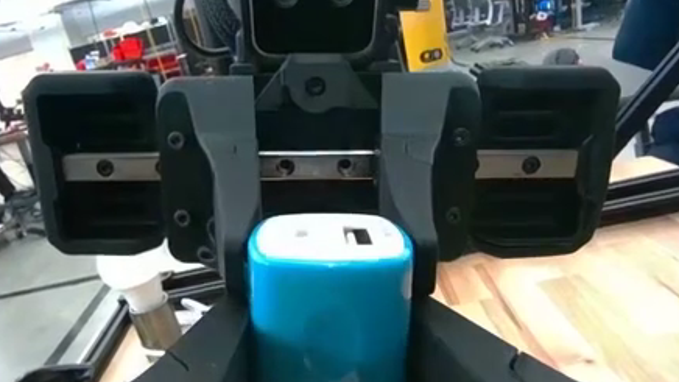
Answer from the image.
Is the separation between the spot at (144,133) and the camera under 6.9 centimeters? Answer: no
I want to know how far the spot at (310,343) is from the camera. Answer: About 9 centimeters from the camera.
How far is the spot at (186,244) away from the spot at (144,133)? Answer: They're about 4 centimeters apart.
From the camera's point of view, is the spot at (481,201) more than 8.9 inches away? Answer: no
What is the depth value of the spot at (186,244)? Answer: Depth: 15 centimeters.
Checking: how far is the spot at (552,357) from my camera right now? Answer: 41 centimeters, roughly.
